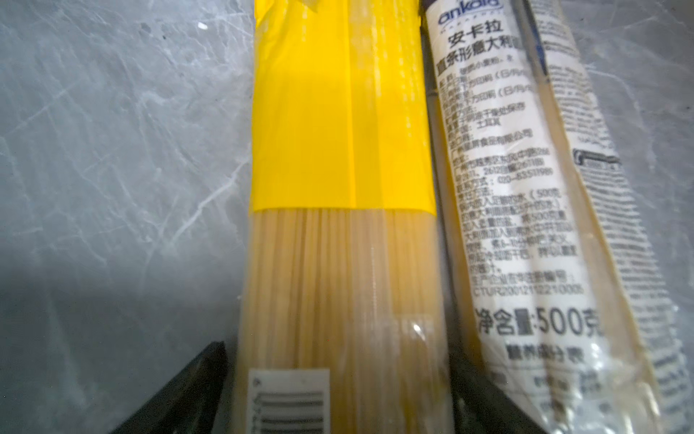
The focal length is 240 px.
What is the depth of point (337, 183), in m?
0.084
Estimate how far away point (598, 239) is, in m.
0.081
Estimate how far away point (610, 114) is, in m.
0.130
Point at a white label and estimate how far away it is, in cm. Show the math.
Location: (287, 404)
Endpoints: (247, 401), (329, 401)
Apparent size = 329 − 247 = 82 px
Actual size ≈ 2.3 cm
Depth = focal length × actual size ÷ apparent size = 240 × 2.3 ÷ 82 = 6.7 cm
